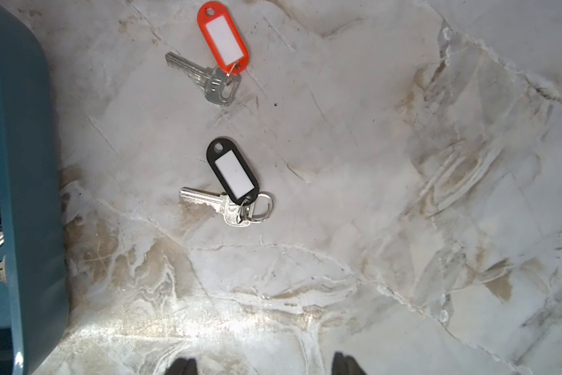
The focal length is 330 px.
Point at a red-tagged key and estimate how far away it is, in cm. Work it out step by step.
Position in the image: (216, 23)
Endpoints: (206, 3), (240, 72)
Apparent size = √((240 − 206)² + (72 − 3)²) = 77 px
True size ≈ 5.0 cm
Depth = focal length × true size ÷ apparent size = 330 × 5.0 ÷ 77 = 21.4 cm
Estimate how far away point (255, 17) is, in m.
0.224
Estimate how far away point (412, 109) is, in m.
0.231
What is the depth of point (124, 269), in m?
0.231
